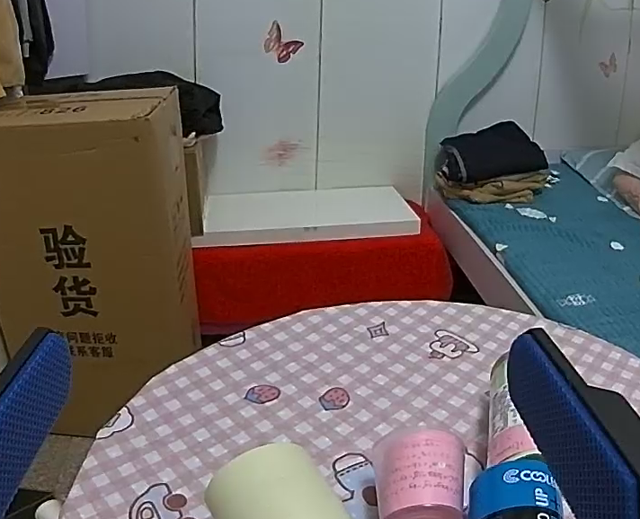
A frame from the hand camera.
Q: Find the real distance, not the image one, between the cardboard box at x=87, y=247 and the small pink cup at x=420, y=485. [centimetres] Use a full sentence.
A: The estimated distance from the small pink cup at x=420, y=485 to the cardboard box at x=87, y=247 is 93.1 cm.
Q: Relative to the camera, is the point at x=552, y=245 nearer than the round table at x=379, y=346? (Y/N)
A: N
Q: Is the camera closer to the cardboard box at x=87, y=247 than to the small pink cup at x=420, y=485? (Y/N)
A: N
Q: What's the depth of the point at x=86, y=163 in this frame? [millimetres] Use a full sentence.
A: From the viewpoint of this photo, the point at x=86, y=163 is 987 mm away.
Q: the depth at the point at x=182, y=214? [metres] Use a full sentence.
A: Seen from the camera, the point at x=182, y=214 lies at a depth of 1.250 m.
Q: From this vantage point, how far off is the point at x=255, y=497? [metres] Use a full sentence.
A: Looking through the camera, the point at x=255, y=497 is about 0.313 m away.
